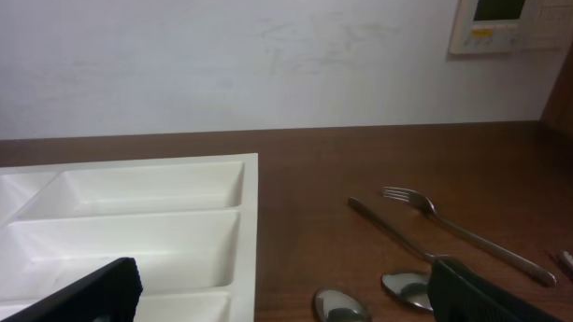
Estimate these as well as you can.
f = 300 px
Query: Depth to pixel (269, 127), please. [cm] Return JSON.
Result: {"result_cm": 62}
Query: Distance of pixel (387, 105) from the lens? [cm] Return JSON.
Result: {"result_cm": 60}
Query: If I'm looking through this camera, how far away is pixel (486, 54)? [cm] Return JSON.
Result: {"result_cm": 56}
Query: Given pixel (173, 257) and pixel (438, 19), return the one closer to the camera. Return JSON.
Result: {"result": "pixel (173, 257)"}
